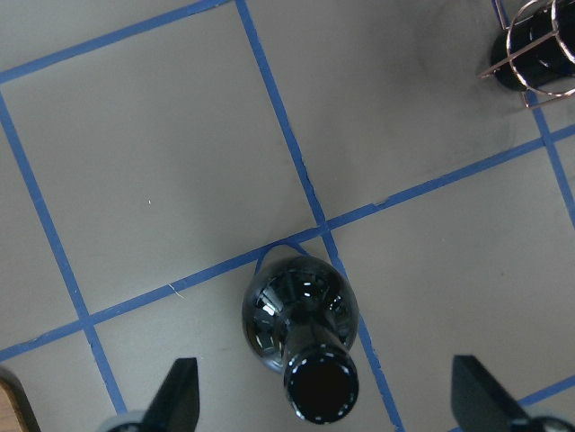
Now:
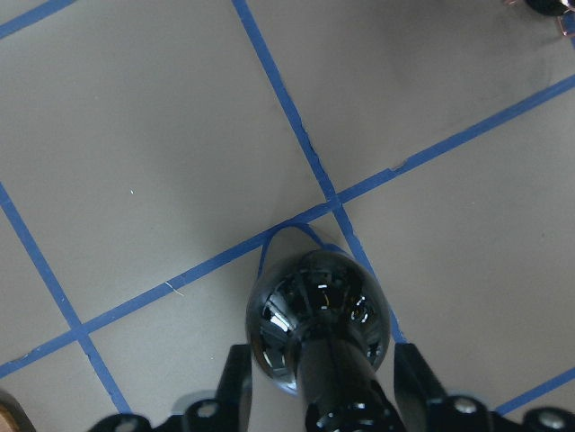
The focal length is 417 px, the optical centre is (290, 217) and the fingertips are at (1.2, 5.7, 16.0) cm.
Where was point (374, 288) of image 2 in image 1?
[349, 294]
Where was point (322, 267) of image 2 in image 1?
[308, 269]
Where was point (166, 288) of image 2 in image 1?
[169, 289]
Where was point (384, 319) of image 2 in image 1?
[353, 319]
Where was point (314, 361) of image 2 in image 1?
[298, 336]
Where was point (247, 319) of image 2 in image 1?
[243, 311]
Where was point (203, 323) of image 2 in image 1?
[198, 324]
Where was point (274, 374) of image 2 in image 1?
[264, 354]
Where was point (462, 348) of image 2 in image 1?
[427, 368]
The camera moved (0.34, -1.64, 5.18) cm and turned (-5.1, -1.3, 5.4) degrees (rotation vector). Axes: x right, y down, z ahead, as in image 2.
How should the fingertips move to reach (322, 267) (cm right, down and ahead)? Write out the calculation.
Same point in image 1: (308, 269)
Lens distortion: small
Corrected for the turn = (308, 269) rotated by (5.1, 1.3, -5.4) degrees = (320, 229)
Disparity in y = 229 - 267 = -38 px
Pixels from centre = 229 - 217 = 12 px
Depth = (focal length * move down - pixels from centre * move ahead) / disparity = (417 * (-1.64) - 12 * 5.18) / (-38) = (-683.88 - 62.16) / (-38) = -746.04 / (-38) = 19.6 cm
Right of the camera = (x - centre x) * depth / focal length = (322 - 290) * 19.6 / 417 = 1.5 cm
Down from the camera = (y - centre y) * depth / focal length = (267 - 217) * 19.6 / 417 = 2.4 cm
Offset = (right, down, depth) - fingertips = (1.5, 2.4, 19.6) - (1.2, 5.7, 16.0) = (0.3, -3.3, 3.6) cm
Would closing now pinch that exact spot? no
